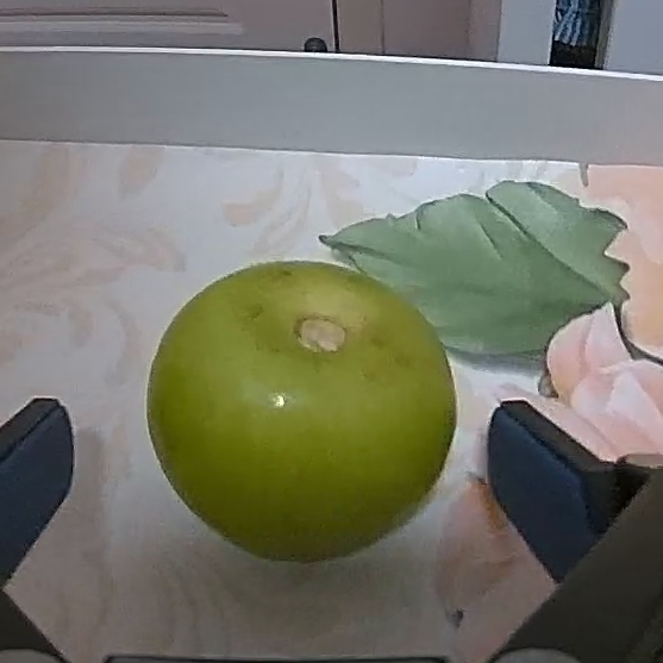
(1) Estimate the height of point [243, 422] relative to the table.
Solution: approx. 41 mm
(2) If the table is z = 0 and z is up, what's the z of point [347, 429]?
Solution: approx. 42 mm
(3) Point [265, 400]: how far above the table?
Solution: approx. 44 mm
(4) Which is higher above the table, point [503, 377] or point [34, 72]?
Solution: point [34, 72]
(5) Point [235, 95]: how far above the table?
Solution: approx. 21 mm
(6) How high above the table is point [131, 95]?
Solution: approx. 20 mm
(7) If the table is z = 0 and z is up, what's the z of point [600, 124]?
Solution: approx. 20 mm
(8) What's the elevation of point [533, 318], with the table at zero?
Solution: approx. 0 mm
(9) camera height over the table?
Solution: approx. 166 mm
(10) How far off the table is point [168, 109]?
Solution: approx. 15 mm
